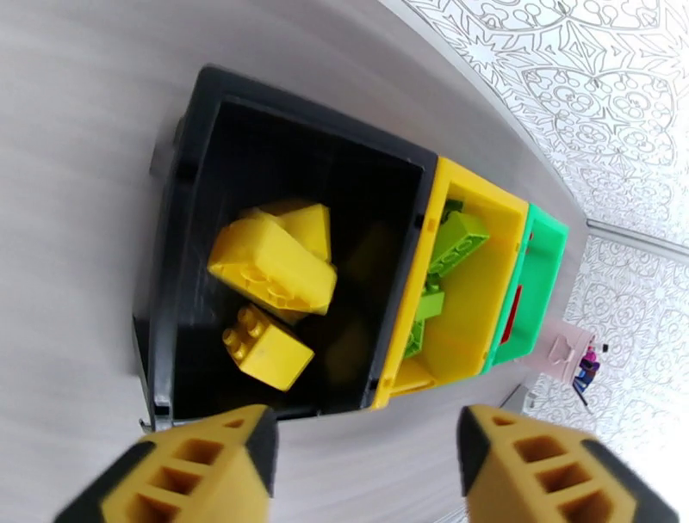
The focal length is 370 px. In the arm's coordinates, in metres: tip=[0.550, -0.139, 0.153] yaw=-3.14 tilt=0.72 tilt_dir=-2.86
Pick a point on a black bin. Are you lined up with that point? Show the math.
Black bin: at (172, 284)
Spot straight below the gripper: (201, 284)
Gap right in the picture ≈ -0.030 m
Gap up in the picture ≈ 0.032 m
Picture right, in the arm's axes = (cos(yaw), sin(yaw)) = (cos(-3.14), sin(-3.14)) = (-1.000, -0.002)
Picture up, in the arm's axes = (-sin(yaw), cos(yaw)) = (0.002, -1.000)
Move = gap right × picture right + gap up × picture up = -0.030 × (-1.000, -0.002) + 0.032 × (0.002, -1.000) = (0.030, -0.032) m
Goal = tip + move = (0.550, -0.139) + (0.030, -0.032) = (0.580, -0.171) m
Length of the move = √(0.030² + (-0.032)²) = 0.044 m
Lined up (within 0.02 m)? 0.044 ≥ 0.02, so no
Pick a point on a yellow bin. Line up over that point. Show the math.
Yellow bin: at (482, 189)
Spot straight below the gripper: (201, 284)
Gap right in the picture ≈ 0.138 m
Gap up in the picture ≈ 0.051 m
Picture right, in the arm's axes = (cos(yaw), sin(yaw)) = (cos(-3.14), sin(-3.14)) = (-1.000, -0.002)
Picture up, in the arm's axes = (-sin(yaw), cos(yaw)) = (0.002, -1.000)
Move = gap right × picture right + gap up × picture up = 0.138 × (-1.000, -0.002) + 0.051 × (0.002, -1.000) = (-0.138, -0.051) m
Goal = tip + move = (0.550, -0.139) + (-0.138, -0.051) = (0.412, -0.190) m
Length of the move = √((-0.138)² + (-0.051)²) = 0.147 m
Already lined up (within 0.02 m)? 0.147 ≥ 0.02, so no
